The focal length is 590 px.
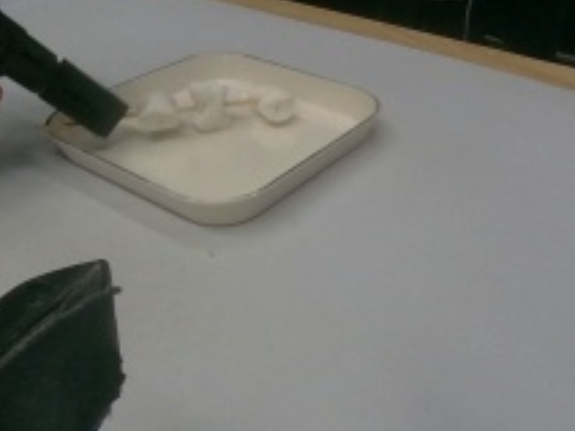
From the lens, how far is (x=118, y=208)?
0.304 m

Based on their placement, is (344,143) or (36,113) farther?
(36,113)

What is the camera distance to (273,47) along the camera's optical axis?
48.4 centimetres

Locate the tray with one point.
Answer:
(232,189)

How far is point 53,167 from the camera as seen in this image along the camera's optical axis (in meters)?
0.338

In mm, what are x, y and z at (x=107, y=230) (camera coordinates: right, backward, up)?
(-84, -289, -7)

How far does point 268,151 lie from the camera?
0.343 metres

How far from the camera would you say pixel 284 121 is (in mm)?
375

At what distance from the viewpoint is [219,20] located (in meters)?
0.545

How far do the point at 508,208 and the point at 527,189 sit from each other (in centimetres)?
2.3

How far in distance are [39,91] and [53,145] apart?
0.197 ft

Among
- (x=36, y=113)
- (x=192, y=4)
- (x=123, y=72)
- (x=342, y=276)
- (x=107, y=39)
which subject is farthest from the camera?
(x=192, y=4)

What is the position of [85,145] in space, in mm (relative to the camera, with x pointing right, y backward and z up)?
(-114, -353, 39)

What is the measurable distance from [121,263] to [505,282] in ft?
0.551

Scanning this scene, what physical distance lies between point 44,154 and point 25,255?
0.094 m

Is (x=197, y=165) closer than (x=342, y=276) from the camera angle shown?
No

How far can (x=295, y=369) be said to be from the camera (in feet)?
0.701

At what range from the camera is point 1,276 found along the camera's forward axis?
265 mm
